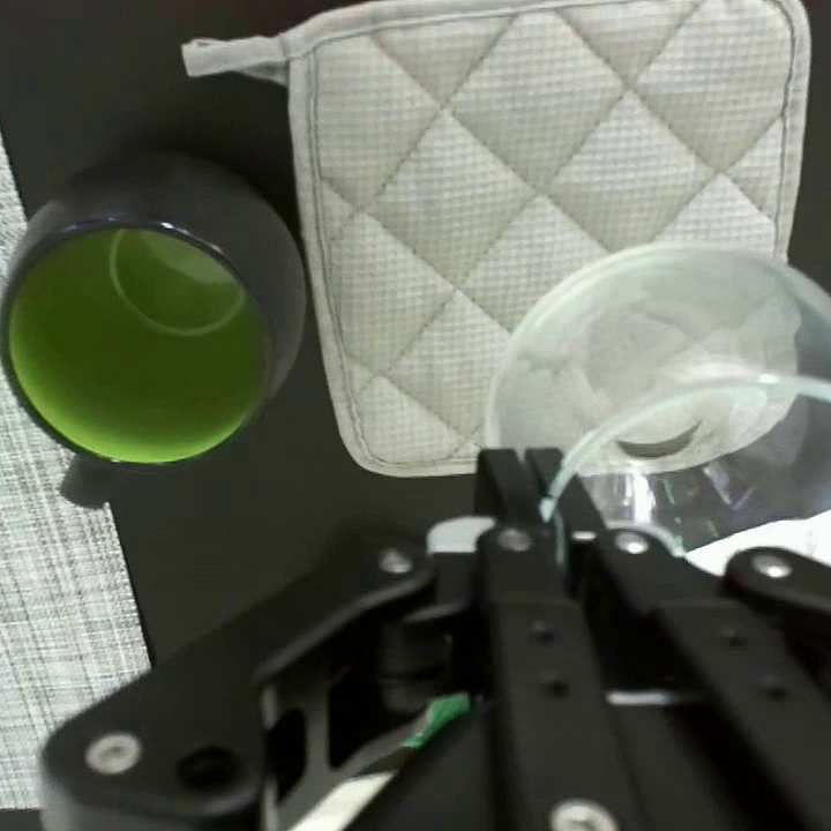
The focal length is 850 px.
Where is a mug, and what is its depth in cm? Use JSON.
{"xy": [148, 334], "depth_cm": 36.1}
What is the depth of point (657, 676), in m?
0.10
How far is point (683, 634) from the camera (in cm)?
9.8
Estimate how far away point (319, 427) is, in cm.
40.6
